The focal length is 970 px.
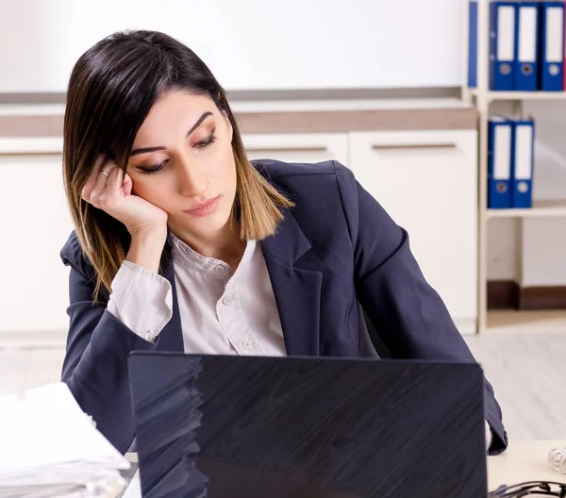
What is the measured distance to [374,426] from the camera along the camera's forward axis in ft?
2.70

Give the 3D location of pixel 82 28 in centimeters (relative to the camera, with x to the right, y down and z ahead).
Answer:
(-81, -89, 392)

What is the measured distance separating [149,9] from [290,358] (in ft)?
10.8

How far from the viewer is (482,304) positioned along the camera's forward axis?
3.77 m

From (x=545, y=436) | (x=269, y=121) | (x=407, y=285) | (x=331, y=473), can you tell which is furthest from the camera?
(x=269, y=121)

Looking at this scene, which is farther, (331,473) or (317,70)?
(317,70)

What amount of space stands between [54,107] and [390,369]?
10.6 ft

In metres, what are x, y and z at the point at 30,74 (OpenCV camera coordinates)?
(-1.02, -0.71, 3.94)

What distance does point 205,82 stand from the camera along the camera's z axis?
4.72ft

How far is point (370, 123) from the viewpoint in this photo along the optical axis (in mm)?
3621

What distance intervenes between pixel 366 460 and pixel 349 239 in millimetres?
719

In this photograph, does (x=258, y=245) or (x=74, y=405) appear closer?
(x=74, y=405)

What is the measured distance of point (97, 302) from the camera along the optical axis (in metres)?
1.49

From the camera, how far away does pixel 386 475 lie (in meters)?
0.83

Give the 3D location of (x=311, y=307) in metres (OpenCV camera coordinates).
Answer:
(0.04, 0.09, 1.51)

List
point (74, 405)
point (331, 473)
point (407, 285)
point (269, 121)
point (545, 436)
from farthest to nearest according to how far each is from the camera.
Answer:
point (269, 121) > point (545, 436) > point (407, 285) > point (74, 405) > point (331, 473)

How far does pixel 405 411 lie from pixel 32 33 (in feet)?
11.3

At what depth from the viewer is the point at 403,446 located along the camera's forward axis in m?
0.82

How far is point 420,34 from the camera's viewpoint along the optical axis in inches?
155

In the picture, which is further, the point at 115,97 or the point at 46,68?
the point at 46,68

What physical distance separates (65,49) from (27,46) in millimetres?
151

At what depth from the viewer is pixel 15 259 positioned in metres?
3.71

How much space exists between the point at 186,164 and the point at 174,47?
0.63ft
